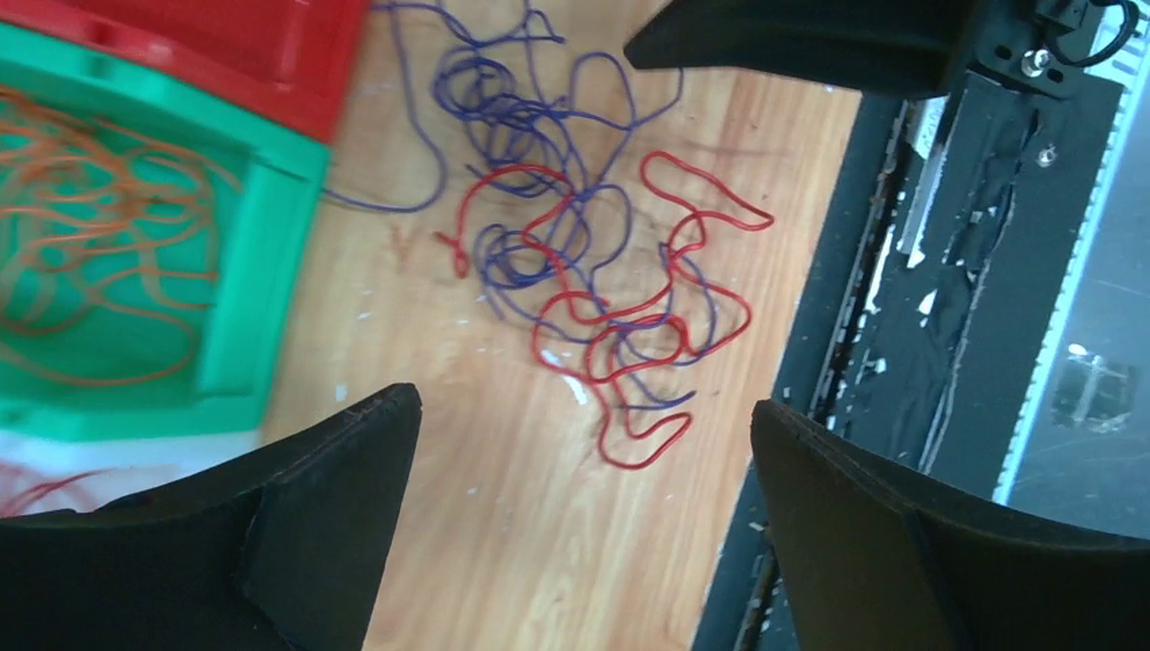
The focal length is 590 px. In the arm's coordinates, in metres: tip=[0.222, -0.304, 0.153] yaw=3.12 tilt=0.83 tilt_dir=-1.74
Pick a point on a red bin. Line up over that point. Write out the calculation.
Red bin: pixel (261, 50)
Where the gripper would land: (539, 353)
Error right in the image ≈ -0.117 m
Error up in the image ≈ 0.124 m
Image right, in the arm's axes = (cos(yaw), sin(yaw)) = (cos(3.12), sin(3.12)) = (-1.000, 0.022)
Image up, in the arm's axes = (-sin(yaw), cos(yaw)) = (-0.022, -1.000)
Move = error right × image right + error up × image up = -0.117 × (-1.000, 0.022) + 0.124 × (-0.022, -1.000) = (0.114, -0.127) m
New position = tip + move = (0.222, -0.304) + (0.114, -0.127) = (0.336, -0.431) m
Length of the move = √(0.114² + (-0.127)²) = 0.171 m
Lined up before the move (within 0.02 m)? 0.171 ≥ 0.02, so no
